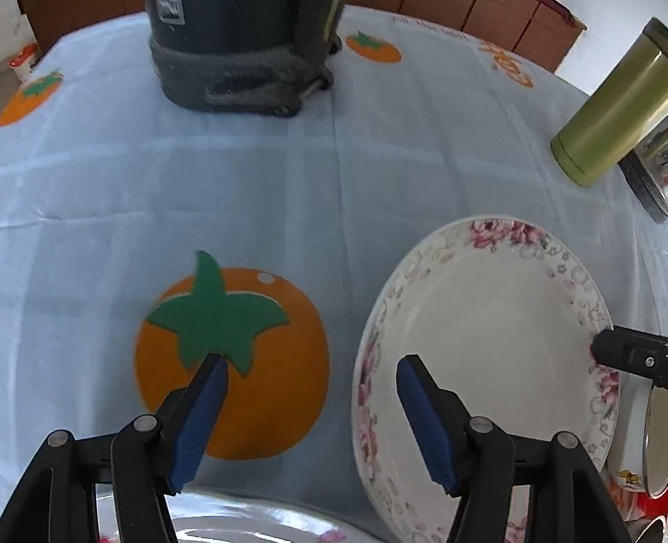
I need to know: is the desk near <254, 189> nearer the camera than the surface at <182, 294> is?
no
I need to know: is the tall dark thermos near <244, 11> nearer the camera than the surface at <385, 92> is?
yes
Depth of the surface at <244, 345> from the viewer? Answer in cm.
13.6cm
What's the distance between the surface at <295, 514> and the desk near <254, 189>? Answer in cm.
15.3cm
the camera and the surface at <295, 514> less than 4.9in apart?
yes
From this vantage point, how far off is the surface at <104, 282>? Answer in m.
0.133m
